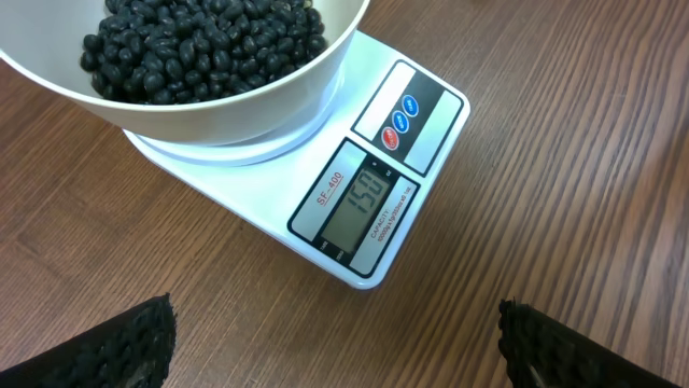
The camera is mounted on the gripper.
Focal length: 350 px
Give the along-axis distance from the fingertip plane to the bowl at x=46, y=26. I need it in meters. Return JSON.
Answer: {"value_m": 0.113}
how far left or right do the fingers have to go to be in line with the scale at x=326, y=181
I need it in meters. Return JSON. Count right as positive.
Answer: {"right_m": -0.011}
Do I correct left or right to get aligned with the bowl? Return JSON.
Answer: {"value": "left"}
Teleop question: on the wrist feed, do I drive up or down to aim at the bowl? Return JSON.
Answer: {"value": "up"}
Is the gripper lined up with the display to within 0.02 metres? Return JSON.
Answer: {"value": false}
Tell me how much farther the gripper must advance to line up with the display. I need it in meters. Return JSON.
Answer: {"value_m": 0.103}
